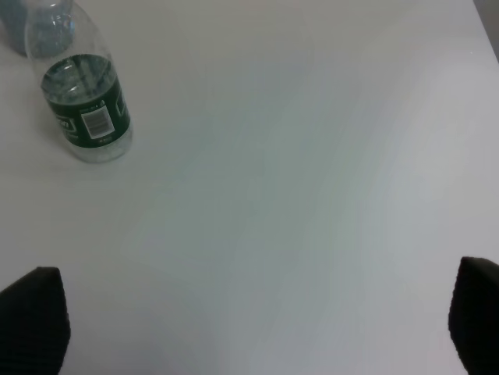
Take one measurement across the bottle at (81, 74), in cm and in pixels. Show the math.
Physical size: about 5.3 cm
Edges: (42, 92), (112, 62)
Apparent size = sqrt((112 - 42)^2 + (92 - 62)^2) = 76 px
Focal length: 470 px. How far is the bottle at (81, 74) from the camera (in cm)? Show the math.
Distance from the camera = focal length * physical size / apparent size = 470 * 5.3 / 76 = 32.8 cm
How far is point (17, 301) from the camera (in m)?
0.097
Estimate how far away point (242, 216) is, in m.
0.376
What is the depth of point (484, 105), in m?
0.450
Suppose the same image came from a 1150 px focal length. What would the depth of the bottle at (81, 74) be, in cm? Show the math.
Distance from the camera = focal length * physical size / apparent size = 1150 * 5.3 / 76 = 80.2 cm
